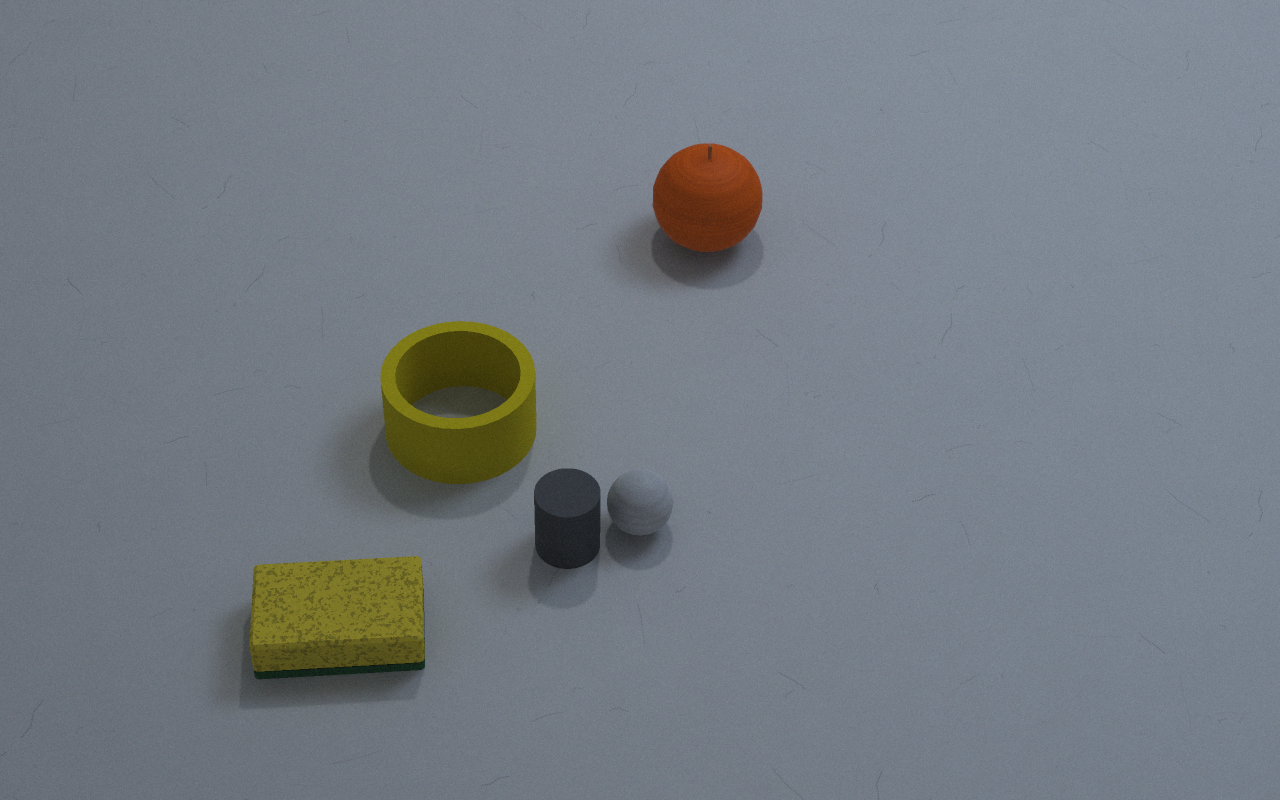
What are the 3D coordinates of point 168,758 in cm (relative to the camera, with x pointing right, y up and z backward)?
(-25.3, -19.3, -112.6)

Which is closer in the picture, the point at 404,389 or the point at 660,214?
the point at 404,389

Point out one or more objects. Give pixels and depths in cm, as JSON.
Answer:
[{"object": "sponge", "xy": [337, 617], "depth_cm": 115.9}, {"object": "ball", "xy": [640, 502], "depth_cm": 121.7}]

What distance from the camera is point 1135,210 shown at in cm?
146.8

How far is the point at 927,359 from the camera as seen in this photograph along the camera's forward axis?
135.7 centimetres

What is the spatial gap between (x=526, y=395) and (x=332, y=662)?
0.675 ft

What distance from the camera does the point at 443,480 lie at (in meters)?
1.27

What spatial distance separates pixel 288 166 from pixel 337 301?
0.490 feet

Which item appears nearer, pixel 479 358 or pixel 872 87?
pixel 479 358

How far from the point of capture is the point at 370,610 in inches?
45.79

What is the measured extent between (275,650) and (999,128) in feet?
2.26

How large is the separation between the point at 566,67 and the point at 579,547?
1.617 feet

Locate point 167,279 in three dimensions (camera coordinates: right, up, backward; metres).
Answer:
(-0.315, 0.080, -1.398)

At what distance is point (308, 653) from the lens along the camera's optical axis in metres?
1.15

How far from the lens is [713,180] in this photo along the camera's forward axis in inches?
54.34

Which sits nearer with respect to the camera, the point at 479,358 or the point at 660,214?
the point at 479,358

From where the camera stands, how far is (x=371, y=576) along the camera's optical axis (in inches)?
46.47

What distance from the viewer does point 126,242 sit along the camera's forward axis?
142.3cm
